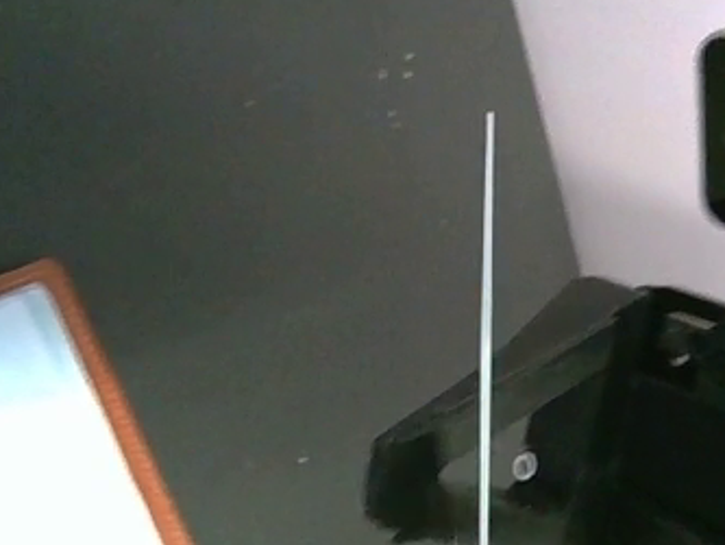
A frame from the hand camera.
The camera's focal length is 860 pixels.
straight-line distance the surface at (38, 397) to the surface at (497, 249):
35.7 centimetres
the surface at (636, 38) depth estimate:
69.4 centimetres
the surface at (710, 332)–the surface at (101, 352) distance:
17.4 centimetres
